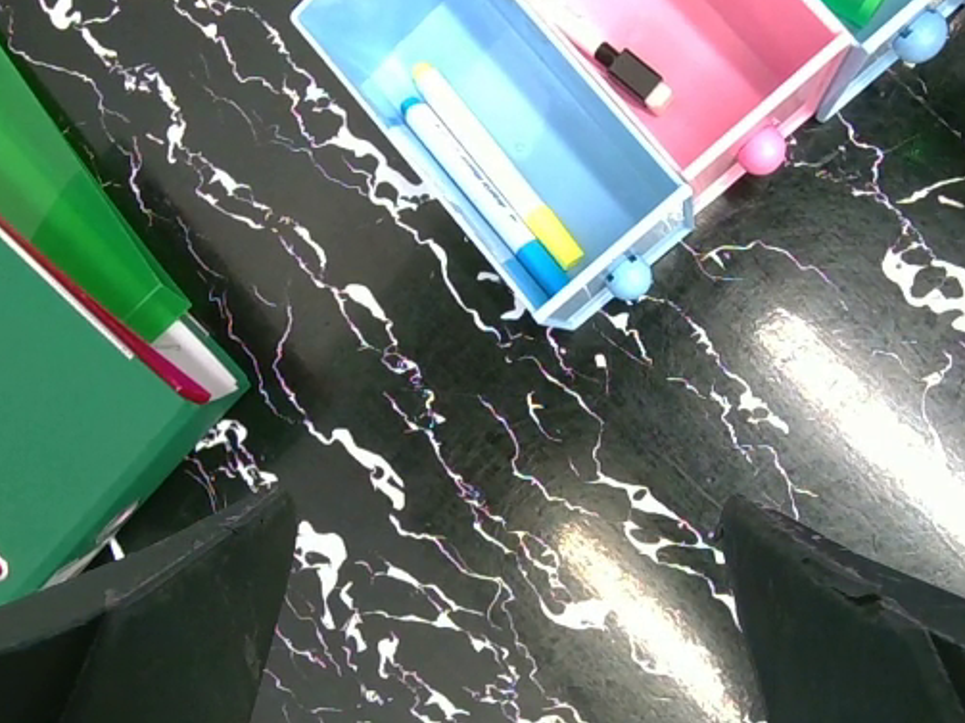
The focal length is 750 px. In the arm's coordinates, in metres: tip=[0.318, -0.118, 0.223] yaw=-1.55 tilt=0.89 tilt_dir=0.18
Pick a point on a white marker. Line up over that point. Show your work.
White marker: pixel (442, 96)
Going straight down, the gripper lands at: (597, 459)
Offset right in the picture ≈ -0.074 m
Offset up in the picture ≈ 0.172 m
Picture right, in the arm's axes = (cos(yaw), sin(yaw)) = (cos(-1.55), sin(-1.55)) = (0.021, -1.000)
Picture up, in the arm's axes = (-sin(yaw), cos(yaw)) = (1.000, 0.021)
Move = offset right × picture right + offset up × picture up = -0.074 × (0.021, -1.000) + 0.172 × (1.000, 0.021) = (0.170, 0.078) m
Goal = tip + move = (0.318, -0.118) + (0.170, 0.078) = (0.488, -0.040) m
Length of the move = √(0.170² + 0.078²) = 0.187 m
Lined up before the move (within 0.02 m)? 0.187 ≥ 0.02, so no
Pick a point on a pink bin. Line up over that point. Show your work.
Pink bin: pixel (743, 45)
Going straight down, the gripper lands at: (597, 459)
Offset right in the picture ≈ 0.065 m
Offset up in the picture ≈ 0.190 m
Picture right, in the arm's axes = (cos(yaw), sin(yaw)) = (cos(-1.55), sin(-1.55)) = (0.021, -1.000)
Picture up, in the arm's axes = (-sin(yaw), cos(yaw)) = (1.000, 0.021)
Move = offset right × picture right + offset up × picture up = 0.065 × (0.021, -1.000) + 0.190 × (1.000, 0.021) = (0.191, -0.061) m
Goal = tip + move = (0.318, -0.118) + (0.191, -0.061) = (0.509, -0.179) m
Length of the move = √(0.191² + (-0.061)²) = 0.201 m
Lined up before the move (within 0.02 m)? 0.201 ≥ 0.02, so no
